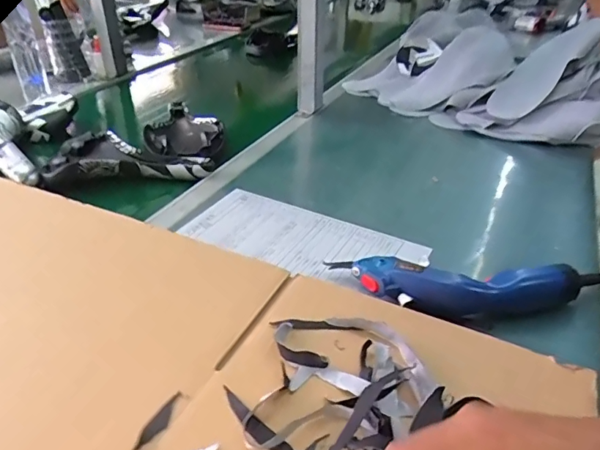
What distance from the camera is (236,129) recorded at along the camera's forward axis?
6.767 ft

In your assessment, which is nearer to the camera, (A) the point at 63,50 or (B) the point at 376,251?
(B) the point at 376,251

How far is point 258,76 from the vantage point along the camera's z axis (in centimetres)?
183.3

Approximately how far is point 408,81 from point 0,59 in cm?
104.6

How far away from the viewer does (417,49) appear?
1.102 meters

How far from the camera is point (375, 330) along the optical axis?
0.446 meters

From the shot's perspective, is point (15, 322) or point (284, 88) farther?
point (284, 88)

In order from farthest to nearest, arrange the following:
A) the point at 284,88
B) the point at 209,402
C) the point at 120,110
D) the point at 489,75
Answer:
the point at 284,88 → the point at 120,110 → the point at 489,75 → the point at 209,402

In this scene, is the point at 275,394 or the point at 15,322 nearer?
the point at 275,394

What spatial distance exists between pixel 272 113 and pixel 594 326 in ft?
5.169

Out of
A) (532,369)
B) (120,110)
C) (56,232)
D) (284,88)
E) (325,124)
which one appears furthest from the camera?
(284,88)

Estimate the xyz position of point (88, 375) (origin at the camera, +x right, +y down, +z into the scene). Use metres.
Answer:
(-0.188, 0.134, 0.414)

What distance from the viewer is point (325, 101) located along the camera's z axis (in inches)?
40.63

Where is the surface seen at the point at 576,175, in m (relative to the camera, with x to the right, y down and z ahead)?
(0.484, -0.087, 0.855)

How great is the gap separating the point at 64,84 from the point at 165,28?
3.318 feet

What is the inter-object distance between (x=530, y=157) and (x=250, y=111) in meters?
1.314

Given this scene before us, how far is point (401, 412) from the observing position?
38.2 cm

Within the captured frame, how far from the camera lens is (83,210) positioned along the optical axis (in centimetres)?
62.1

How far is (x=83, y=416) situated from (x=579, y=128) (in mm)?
913

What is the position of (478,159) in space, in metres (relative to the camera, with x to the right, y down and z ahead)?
(0.335, -0.123, 0.907)

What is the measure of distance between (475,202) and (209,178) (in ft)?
1.716

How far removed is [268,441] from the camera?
35.6 centimetres

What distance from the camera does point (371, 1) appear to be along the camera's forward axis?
7.732 ft
